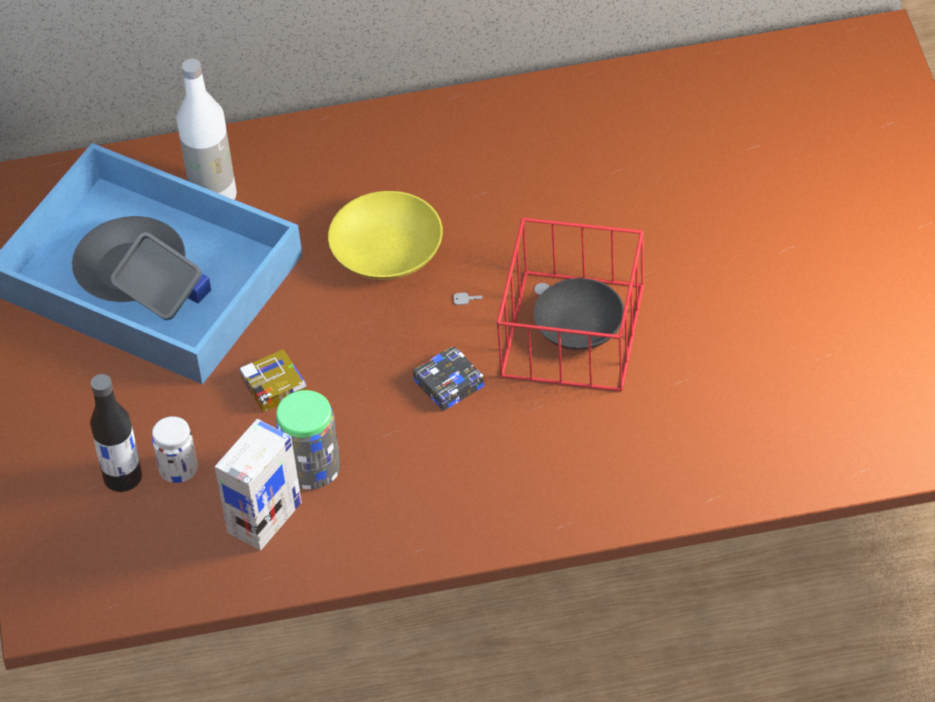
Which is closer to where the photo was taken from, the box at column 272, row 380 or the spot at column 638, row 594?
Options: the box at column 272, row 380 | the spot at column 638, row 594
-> the box at column 272, row 380
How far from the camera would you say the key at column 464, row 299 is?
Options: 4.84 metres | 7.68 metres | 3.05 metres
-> 4.84 metres
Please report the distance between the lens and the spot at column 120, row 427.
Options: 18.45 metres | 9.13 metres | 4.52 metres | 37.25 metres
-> 4.52 metres
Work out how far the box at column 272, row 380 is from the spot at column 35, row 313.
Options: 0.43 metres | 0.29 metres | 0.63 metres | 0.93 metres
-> 0.43 metres
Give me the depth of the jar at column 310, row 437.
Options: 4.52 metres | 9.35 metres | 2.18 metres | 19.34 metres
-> 4.52 metres
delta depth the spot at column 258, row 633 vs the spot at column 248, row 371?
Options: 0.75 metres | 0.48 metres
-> 0.75 metres
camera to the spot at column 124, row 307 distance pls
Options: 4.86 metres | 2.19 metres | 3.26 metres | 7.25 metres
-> 4.86 metres
